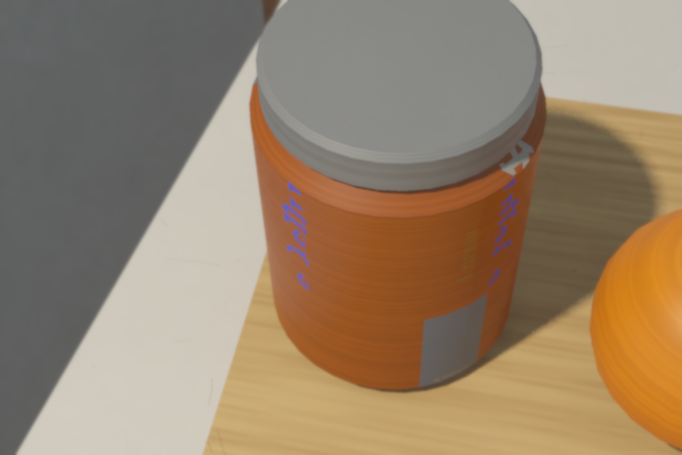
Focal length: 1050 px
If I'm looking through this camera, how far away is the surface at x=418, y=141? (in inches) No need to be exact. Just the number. 11
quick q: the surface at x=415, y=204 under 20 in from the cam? Yep.
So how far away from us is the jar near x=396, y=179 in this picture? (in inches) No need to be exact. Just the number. 11
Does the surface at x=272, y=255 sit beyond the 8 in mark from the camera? Yep.
